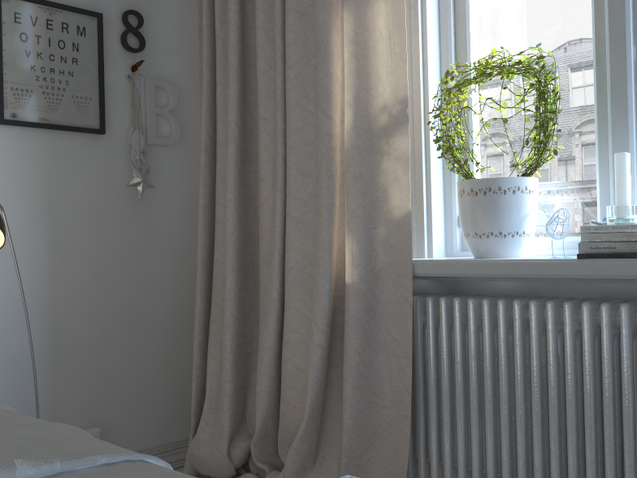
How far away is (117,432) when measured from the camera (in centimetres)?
249

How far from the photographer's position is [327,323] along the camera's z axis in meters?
2.00

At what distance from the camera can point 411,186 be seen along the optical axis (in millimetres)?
2141

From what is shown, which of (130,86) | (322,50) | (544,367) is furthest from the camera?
(130,86)

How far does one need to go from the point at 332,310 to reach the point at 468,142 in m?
0.64

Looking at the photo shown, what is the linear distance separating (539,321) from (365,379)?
51 centimetres

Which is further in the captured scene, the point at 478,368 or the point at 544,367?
the point at 478,368

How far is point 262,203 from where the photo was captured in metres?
2.23

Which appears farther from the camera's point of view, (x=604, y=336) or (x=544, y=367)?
(x=544, y=367)

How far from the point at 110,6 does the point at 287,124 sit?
87 cm

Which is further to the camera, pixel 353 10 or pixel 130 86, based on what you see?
pixel 130 86

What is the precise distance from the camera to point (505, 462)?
1.80 metres

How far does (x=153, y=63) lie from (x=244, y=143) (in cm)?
59

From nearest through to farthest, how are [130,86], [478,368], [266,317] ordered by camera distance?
[478,368] < [266,317] < [130,86]

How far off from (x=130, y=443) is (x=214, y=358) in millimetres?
513

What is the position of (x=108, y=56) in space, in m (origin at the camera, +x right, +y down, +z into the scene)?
(-0.73, -0.64, 2.51)

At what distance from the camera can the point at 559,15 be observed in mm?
1974

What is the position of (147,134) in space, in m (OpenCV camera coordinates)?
(-0.62, -0.38, 2.59)

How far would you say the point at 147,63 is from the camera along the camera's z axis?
262 centimetres

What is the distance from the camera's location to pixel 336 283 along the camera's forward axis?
207 centimetres

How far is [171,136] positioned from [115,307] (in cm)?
66

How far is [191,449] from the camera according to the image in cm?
229

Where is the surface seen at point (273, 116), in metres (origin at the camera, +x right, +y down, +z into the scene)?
(-0.14, -0.38, 2.23)
